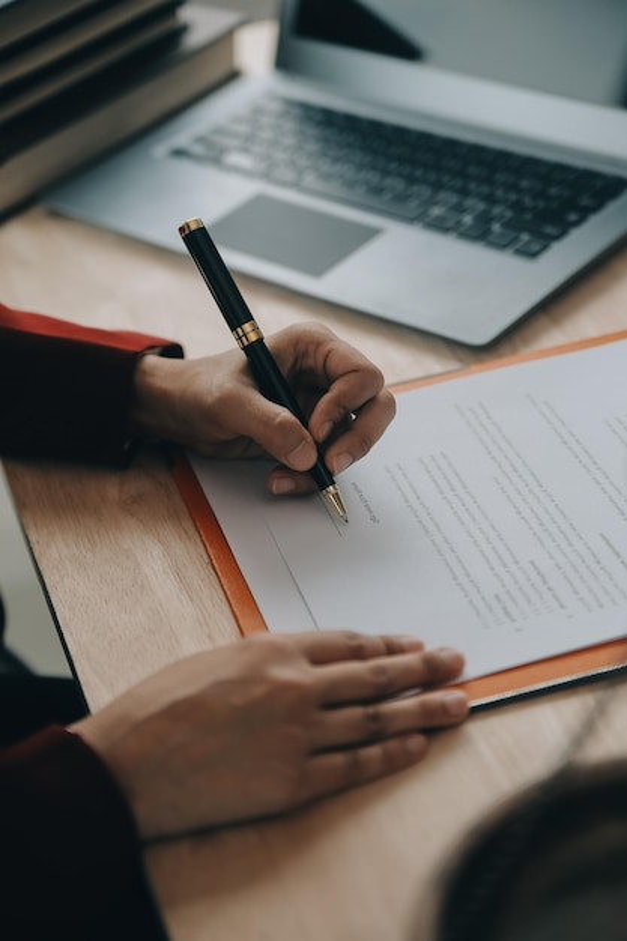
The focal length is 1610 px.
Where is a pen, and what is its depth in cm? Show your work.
Position in the image: (251, 341)
Edges: (188, 221), (345, 519)
Apparent size = √((345 − 188)² + (519 − 221)²) = 337 px
True size ≈ 14.4 cm
Depth = focal length × true size ÷ apparent size = 1610 × 14.4 ÷ 337 = 68.8 cm
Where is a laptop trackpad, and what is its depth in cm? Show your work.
Position in the image: (290, 235)
Edges: (211, 226), (373, 236)
Apparent size = √((373 − 211)² + (236 − 226)²) = 162 px
True size ≈ 8.4 cm
Depth = focal length × true size ÷ apparent size = 1610 × 8.4 ÷ 162 = 83.5 cm
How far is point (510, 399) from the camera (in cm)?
70.7
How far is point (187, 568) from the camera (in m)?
0.652
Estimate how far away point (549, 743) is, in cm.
56.8
